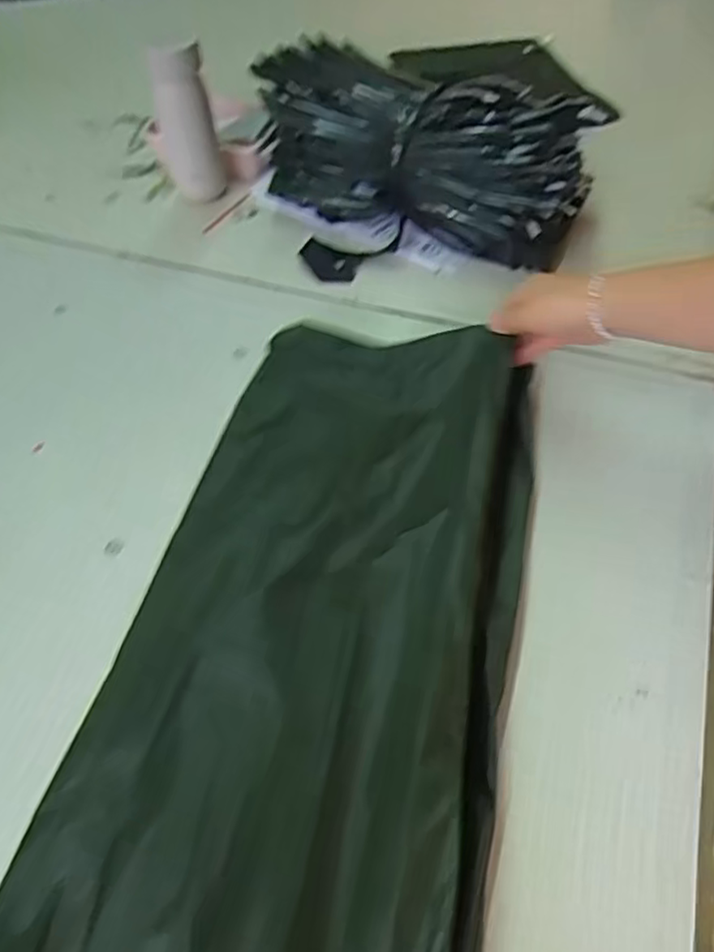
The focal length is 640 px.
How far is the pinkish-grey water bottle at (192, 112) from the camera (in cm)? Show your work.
Edge pixels: (169, 45), (202, 203)
Actual span ≈ 19.4 cm
Span in pixels = √((202 - 169)² + (203 - 45)²) = 161 px
Depth = focal length × actual span / span in pixels = 640 × 19.4 / 161 = 77.1 cm
